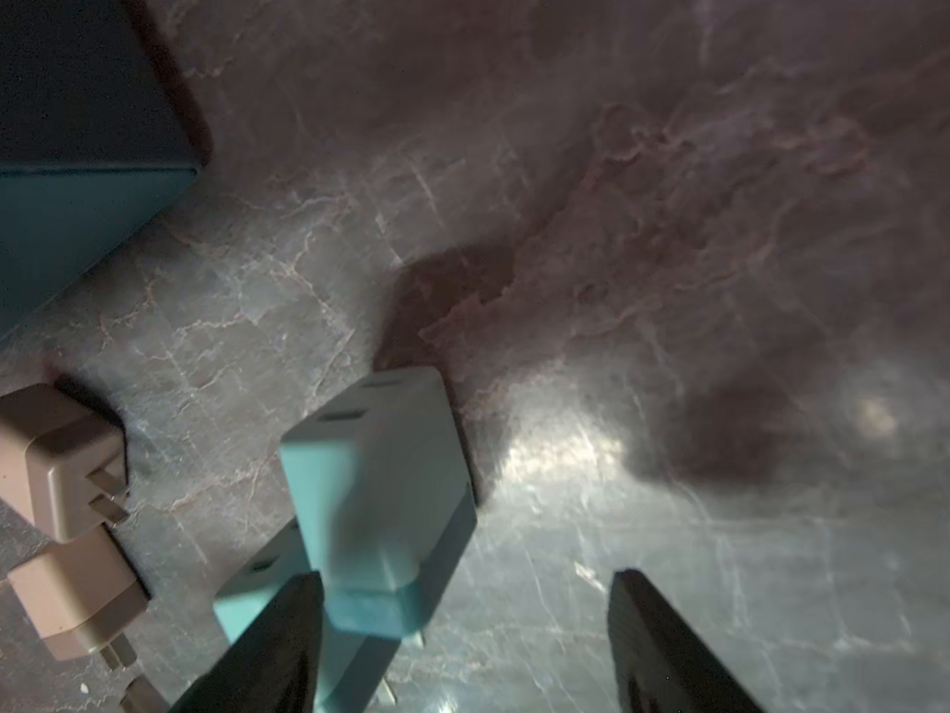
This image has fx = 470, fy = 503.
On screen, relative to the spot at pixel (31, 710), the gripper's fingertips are higher.
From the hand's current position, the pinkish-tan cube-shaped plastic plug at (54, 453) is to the left.
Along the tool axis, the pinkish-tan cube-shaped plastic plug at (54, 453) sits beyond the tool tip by 7 centimeters.
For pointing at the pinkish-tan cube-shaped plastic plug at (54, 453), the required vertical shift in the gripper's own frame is down.
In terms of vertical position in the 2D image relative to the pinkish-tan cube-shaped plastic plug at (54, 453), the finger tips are further down.
